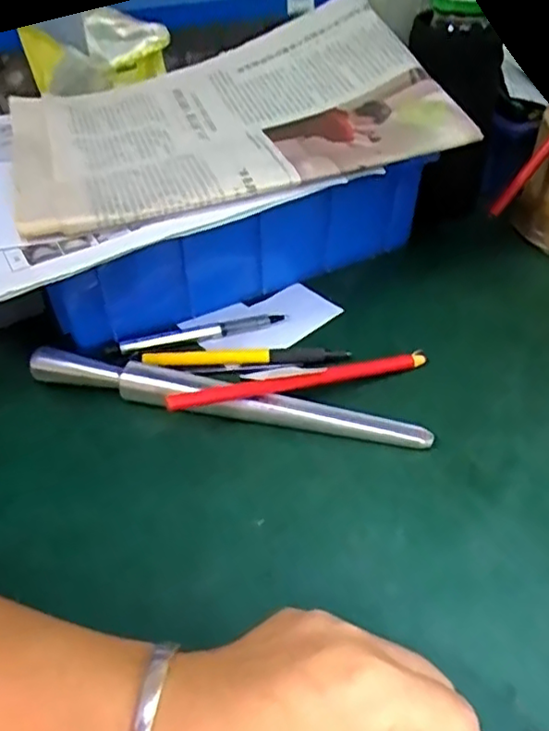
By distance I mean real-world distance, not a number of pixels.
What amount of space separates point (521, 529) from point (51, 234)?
30.1 centimetres

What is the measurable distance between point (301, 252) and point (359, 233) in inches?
1.88

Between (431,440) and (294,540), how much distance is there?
97 mm

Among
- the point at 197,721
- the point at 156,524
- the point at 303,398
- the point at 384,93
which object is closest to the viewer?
the point at 197,721

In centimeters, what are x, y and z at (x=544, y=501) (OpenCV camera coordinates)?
(14.0, 7.0, 32.4)

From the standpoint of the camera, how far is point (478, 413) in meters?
0.37

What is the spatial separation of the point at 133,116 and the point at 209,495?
27.8 centimetres

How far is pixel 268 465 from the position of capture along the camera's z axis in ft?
1.12

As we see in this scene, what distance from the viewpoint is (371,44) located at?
42.2cm

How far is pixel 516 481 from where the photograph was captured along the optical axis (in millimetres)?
334

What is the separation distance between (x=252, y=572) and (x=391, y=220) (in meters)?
0.28

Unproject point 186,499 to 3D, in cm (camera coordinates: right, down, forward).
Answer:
(-4.6, 7.0, 32.9)

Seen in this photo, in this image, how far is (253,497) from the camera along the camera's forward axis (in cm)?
32.7

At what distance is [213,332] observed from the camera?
41.7 cm

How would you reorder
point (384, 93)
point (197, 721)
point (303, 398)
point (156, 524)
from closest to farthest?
1. point (197, 721)
2. point (156, 524)
3. point (303, 398)
4. point (384, 93)

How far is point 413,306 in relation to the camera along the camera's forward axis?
0.43 m

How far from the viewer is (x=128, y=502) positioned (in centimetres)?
32.6

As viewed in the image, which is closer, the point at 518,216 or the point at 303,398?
the point at 303,398

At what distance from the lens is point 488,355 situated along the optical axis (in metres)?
0.40

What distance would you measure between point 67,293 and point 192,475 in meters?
0.13

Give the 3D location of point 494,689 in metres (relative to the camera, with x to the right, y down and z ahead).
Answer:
(0.091, 0.135, 0.261)

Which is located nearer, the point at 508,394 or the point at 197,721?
the point at 197,721

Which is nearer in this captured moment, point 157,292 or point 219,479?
point 219,479
